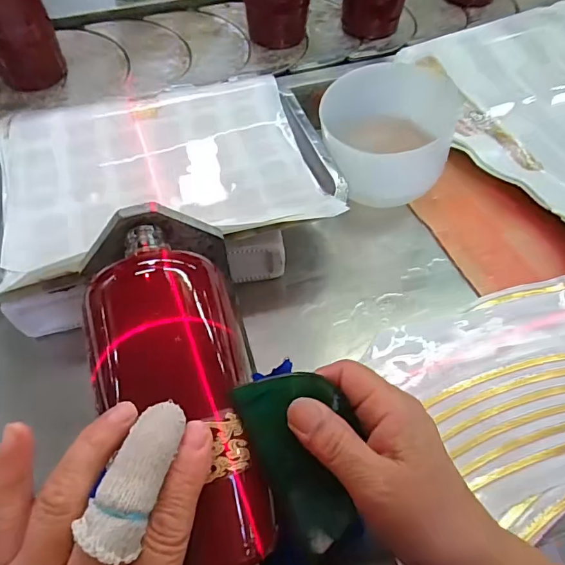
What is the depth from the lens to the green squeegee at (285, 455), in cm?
23.5
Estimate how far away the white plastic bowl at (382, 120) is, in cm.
43.2
